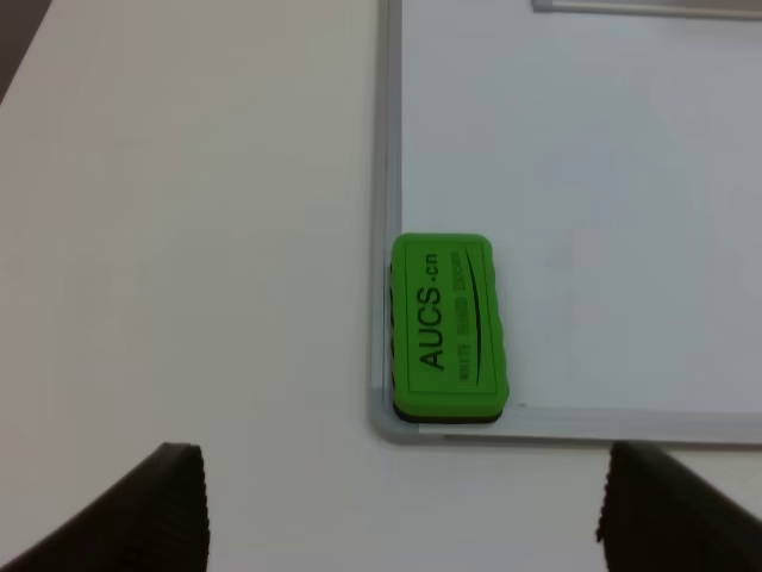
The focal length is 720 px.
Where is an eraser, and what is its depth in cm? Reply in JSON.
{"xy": [450, 378], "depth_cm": 37.1}
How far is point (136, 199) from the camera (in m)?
0.458
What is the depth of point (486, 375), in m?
0.372
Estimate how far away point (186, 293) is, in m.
0.422
